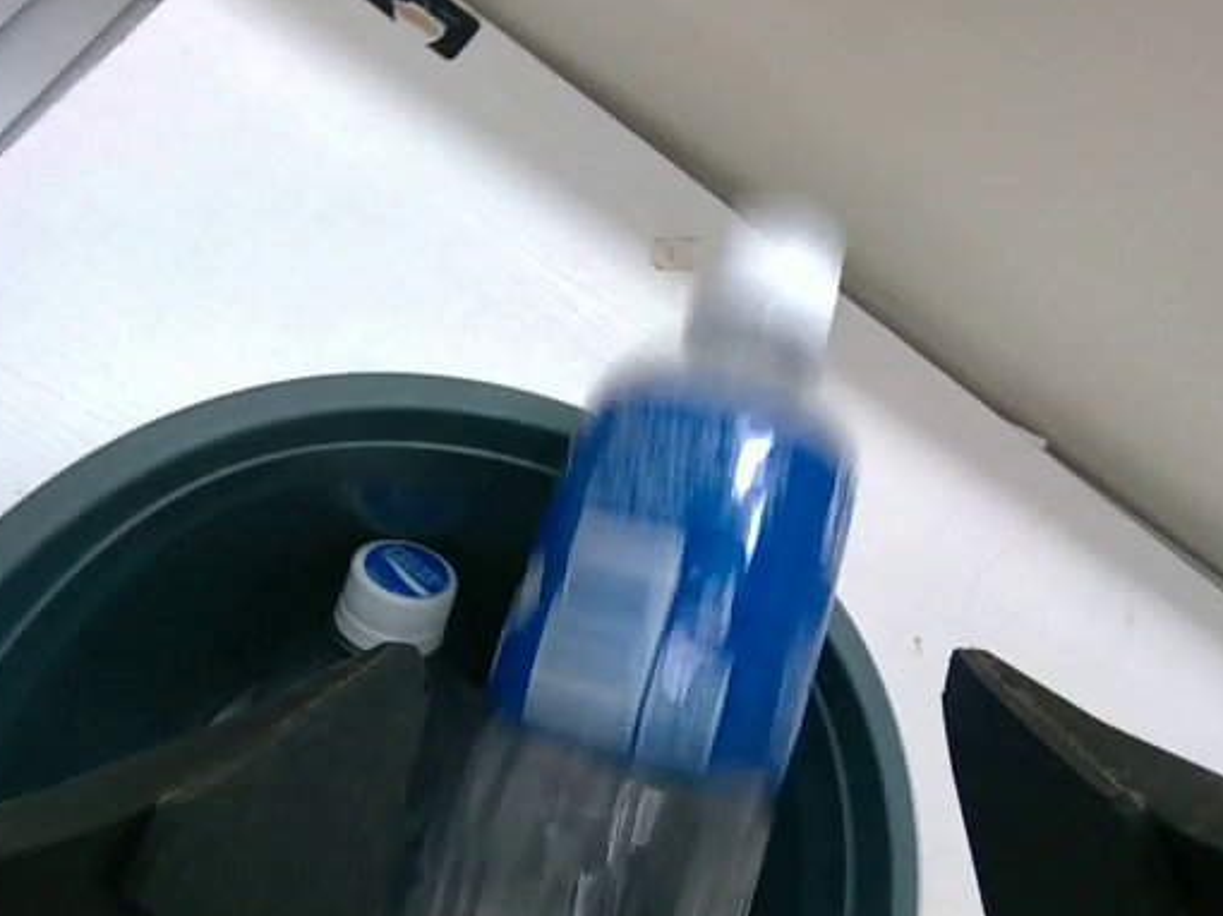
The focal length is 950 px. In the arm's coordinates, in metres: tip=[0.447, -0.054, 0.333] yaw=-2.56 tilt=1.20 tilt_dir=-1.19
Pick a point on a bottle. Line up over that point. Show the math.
Bottle: at (670, 758)
Going straight down, the gripper lands at: (634, 684)
Error right in the picture ≈ 0.008 m
Error up in the picture ≈ -0.012 m
Picture right, in the arm's axes = (cos(yaw), sin(yaw)) = (cos(-2.56), sin(-2.56)) = (-0.836, -0.549)
Picture up, in the arm's axes = (-sin(yaw), cos(yaw)) = (0.549, -0.836)
Move = error right × picture right + error up × picture up = 0.008 × (-0.836, -0.549) + (-0.012) × (0.549, -0.836) = (-0.013, 0.006) m
Target = tip + move = (0.447, -0.054) + (-0.013, 0.006) = (0.434, -0.048) m
Length of the move = √((-0.013)² + 0.006²) = 0.014 m
Lined up to begin with (within 0.02 m)? 0.014 < 0.02, so yes
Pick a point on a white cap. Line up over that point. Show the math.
White cap: at (399, 591)
Going straight down, the gripper lands at: (634, 684)
Error right in the picture ≈ -0.026 m
Error up in the picture ≈ 0.039 m
Picture right, in the arm's axes = (cos(yaw), sin(yaw)) = (cos(-2.56), sin(-2.56)) = (-0.836, -0.549)
Picture up, in the arm's axes = (-sin(yaw), cos(yaw)) = (0.549, -0.836)
Move = error right × picture right + error up × picture up = -0.026 × (-0.836, -0.549) + 0.039 × (0.549, -0.836) = (0.043, -0.018) m
Target = tip + move = (0.447, -0.054) + (0.043, -0.018) = (0.490, -0.072) m
Length of the move = √(0.043² + (-0.018)²) = 0.047 m
Lined up to begin with (within 0.02 m)? 0.047 ≥ 0.02, so no
